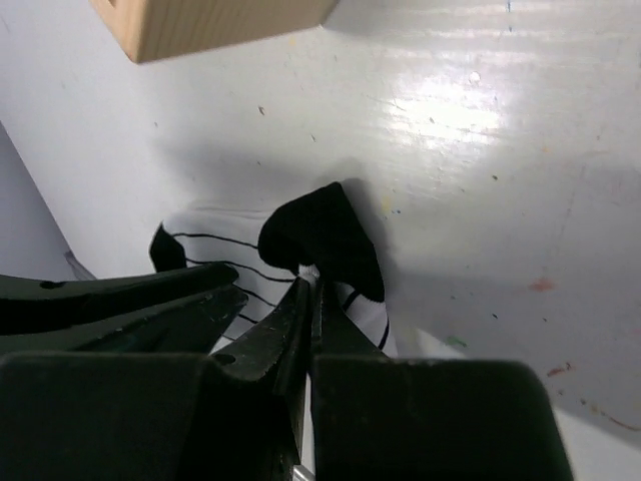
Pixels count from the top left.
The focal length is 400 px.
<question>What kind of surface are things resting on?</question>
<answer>A white tabletop with paint marks</answer>
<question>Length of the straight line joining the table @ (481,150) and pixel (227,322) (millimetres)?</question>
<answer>139 millimeters</answer>
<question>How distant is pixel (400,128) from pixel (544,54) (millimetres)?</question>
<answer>38 millimeters</answer>
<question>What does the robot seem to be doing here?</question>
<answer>It seems to be picking up a black and white striped sock.</answer>
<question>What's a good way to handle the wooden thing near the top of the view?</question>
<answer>Grip it firmly by its sides</answer>
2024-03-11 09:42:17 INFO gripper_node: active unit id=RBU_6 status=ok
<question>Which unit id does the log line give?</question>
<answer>RBU_6</answer>
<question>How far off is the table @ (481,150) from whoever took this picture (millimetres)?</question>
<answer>93 millimeters</answer>
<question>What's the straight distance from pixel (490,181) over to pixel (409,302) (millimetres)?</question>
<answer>55 millimeters</answer>
